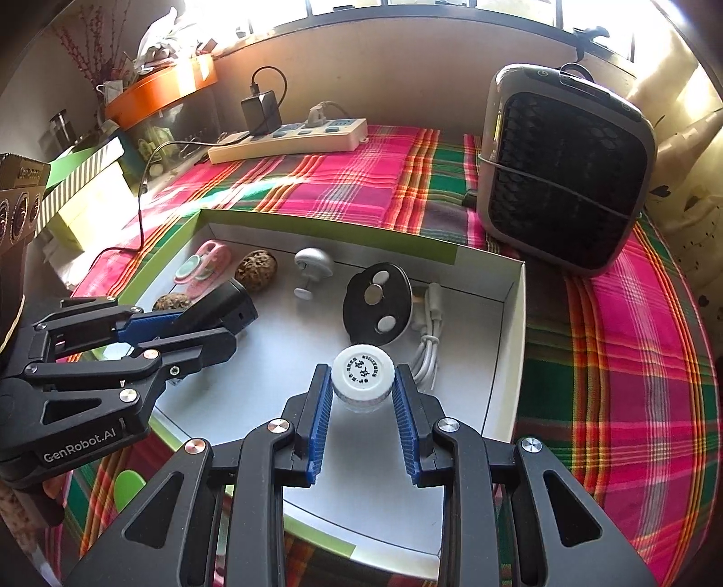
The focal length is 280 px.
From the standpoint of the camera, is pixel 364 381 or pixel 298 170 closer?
pixel 364 381

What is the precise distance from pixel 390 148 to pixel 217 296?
28.4 centimetres

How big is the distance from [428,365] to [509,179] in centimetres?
12.2

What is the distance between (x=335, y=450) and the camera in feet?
0.381

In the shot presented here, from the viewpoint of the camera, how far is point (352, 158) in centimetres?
30.0

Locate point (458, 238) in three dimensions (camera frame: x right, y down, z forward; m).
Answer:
(0.073, -0.048, 0.192)

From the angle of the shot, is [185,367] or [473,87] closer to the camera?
[185,367]

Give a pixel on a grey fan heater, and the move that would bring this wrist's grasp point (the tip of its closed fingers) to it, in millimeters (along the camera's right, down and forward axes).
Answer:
[565, 167], offset (117, -114, -17)

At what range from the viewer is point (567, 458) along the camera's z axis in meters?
0.094

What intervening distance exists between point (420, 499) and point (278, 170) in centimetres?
35.1

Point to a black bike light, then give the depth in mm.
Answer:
(226, 300), 135 mm

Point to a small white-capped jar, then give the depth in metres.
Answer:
[363,373], 0.113 metres

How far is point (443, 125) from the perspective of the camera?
1.240 feet

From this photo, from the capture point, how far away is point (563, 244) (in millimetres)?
143

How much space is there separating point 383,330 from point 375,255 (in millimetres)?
52

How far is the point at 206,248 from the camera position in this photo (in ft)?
0.616

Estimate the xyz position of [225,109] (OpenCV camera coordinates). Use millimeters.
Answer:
(-300, -433, 458)

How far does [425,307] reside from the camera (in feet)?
0.475

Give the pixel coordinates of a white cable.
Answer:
[427,343]

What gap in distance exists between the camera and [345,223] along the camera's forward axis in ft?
0.513

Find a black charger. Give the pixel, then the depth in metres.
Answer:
(261, 114), 0.312 metres

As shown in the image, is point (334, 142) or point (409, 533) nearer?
point (409, 533)
